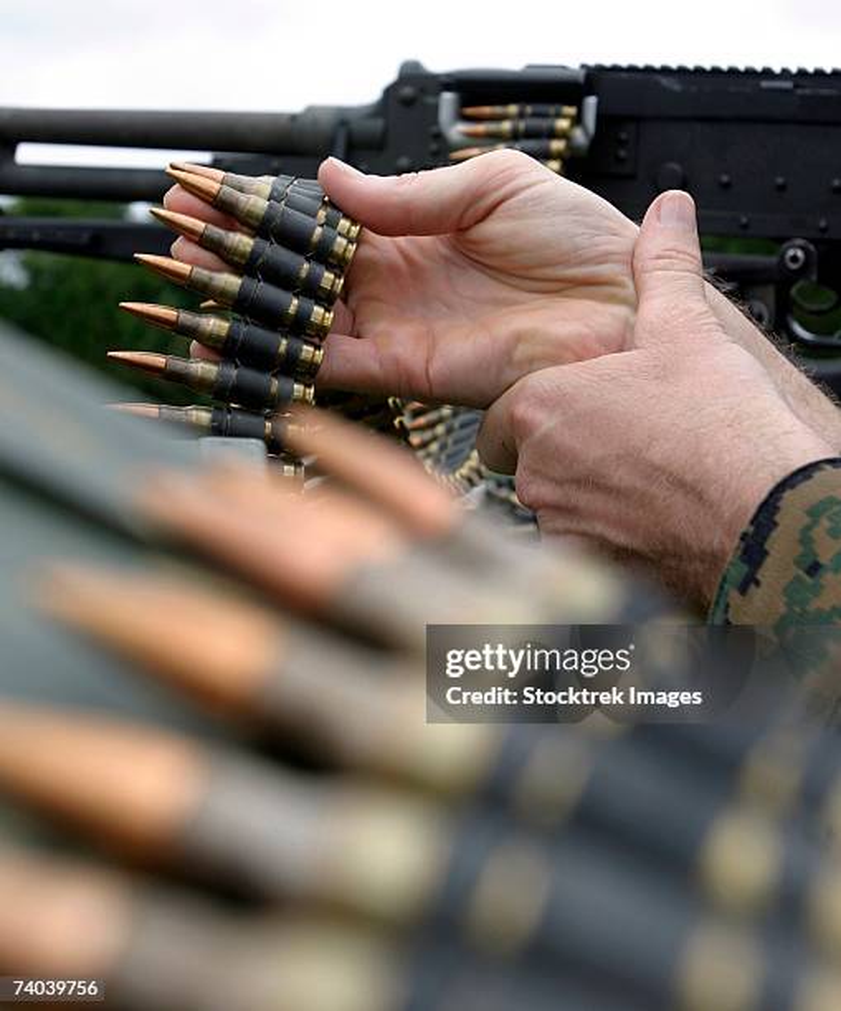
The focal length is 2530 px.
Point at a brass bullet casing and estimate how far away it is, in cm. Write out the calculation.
Position in the image: (222, 380)
Edges: (109, 354), (313, 400)
Span in pixels = sqrt((313 - 109)**2 + (400 - 354)**2) = 209 px
Physical span ~ 6.8 cm
Depth = focal length * physical span / span in pixels = 2530 * 6.8 / 209 = 82.3 cm
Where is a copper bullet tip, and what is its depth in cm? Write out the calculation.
Position in the image: (152, 314)
Edges: (119, 304), (177, 321)
Span in pixels = sqrt((177 - 119)**2 + (321 - 304)**2) = 60 px
Physical span ~ 2.0 cm
Depth = focal length * physical span / span in pixels = 2530 * 2.0 / 60 = 84.3 cm
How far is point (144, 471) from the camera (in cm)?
39.7
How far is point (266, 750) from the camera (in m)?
0.384
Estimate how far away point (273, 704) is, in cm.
38.3
